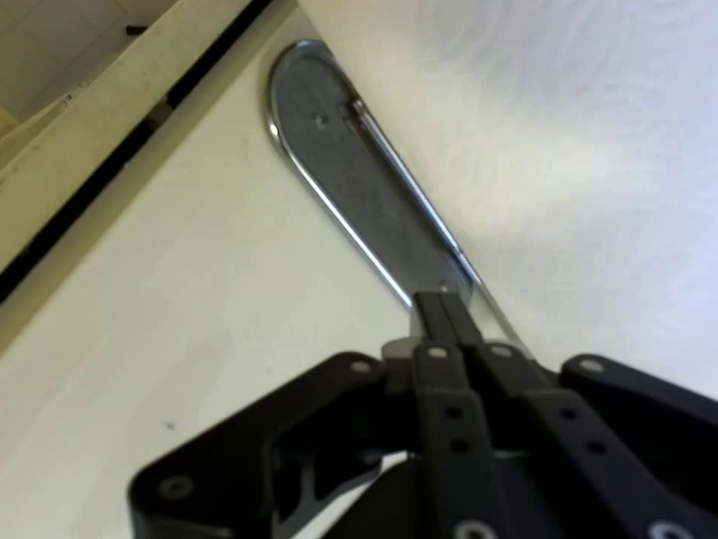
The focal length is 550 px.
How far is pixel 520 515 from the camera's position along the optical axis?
83 mm

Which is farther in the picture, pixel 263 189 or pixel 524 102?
pixel 263 189

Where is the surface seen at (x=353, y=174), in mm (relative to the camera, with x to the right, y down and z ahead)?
(-3, -44, 256)

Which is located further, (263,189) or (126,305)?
(263,189)

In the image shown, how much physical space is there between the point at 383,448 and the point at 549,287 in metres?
0.139

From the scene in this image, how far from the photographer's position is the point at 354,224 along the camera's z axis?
0.256 meters

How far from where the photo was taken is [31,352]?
0.159 m

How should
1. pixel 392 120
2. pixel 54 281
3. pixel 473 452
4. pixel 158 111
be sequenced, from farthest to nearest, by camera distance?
pixel 158 111
pixel 392 120
pixel 54 281
pixel 473 452

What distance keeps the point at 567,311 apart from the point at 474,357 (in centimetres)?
13.2

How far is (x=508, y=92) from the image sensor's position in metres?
0.182

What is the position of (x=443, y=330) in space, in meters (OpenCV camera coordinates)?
(0.021, 0.016, 0.141)

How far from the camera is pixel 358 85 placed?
19.1 centimetres

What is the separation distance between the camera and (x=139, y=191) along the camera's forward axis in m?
0.184

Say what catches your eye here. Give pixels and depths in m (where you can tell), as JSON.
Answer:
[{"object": "white roll", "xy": [600, 188]}, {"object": "metal holder plate", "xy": [368, 173], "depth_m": 0.264}]

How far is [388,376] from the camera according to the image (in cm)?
12.6

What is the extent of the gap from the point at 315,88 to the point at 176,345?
125 millimetres

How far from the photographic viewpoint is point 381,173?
0.271m

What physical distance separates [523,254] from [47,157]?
0.626 feet
